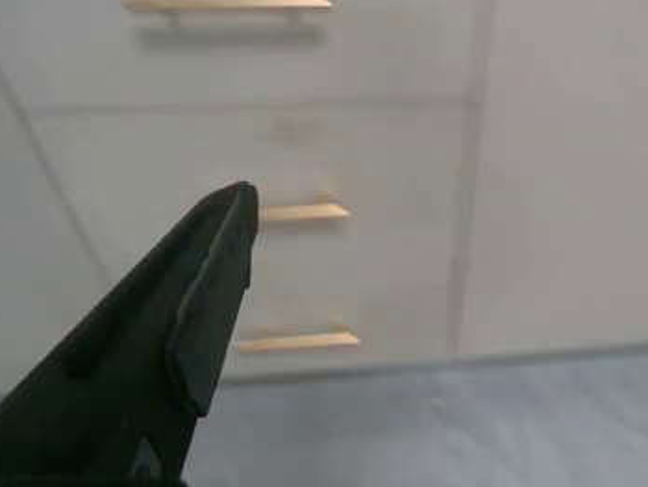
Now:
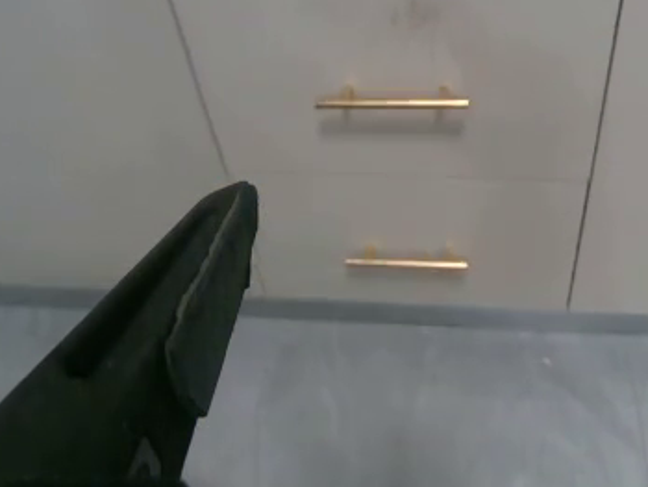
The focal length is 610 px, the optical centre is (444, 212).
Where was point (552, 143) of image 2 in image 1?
[420, 227]
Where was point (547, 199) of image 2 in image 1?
[420, 271]
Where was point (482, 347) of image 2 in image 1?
[373, 397]
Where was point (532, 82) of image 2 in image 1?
[398, 182]
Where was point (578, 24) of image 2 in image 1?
[434, 136]
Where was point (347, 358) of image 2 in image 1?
[243, 427]
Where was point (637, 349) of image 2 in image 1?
[511, 379]
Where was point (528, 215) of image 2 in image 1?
[405, 286]
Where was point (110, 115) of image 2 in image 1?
out of view
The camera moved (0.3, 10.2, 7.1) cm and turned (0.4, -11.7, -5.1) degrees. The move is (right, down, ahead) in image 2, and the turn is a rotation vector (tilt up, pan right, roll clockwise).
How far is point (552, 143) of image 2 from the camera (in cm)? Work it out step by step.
Match in image 1: (420, 227)
Lens distortion: small
Corrected for the turn = (420, 227) rotated by (-0.4, 11.7, 5.1) degrees = (544, 235)
Shift in y = 235 - 143 = 92 px
Pixels from centre = 235 - 212 = 23 px
Depth = (focal length * move down - pixels from centre * move ahead) / shift = (610 * 10.2 - 23 * 7.1) / 92 = (6222 - 163.3) / 92 = 6058.7 / 92 = 65.9 cm
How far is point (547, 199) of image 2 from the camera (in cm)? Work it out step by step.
Match in image 1: (420, 271)
Lens distortion: small
Corrected for the turn = (420, 271) rotated by (-0.4, 11.7, 5.1) degrees = (540, 279)
Shift in y = 279 - 199 = 80 px
Pixels from centre = 279 - 212 = 67 px
Depth = (focal length * move down - pixels from centre * move ahead) / shift = (610 * 10.2 - 67 * 7.1) / 80 = (6222 - 475.7) / 80 = 5746.3 / 80 = 71.8 cm
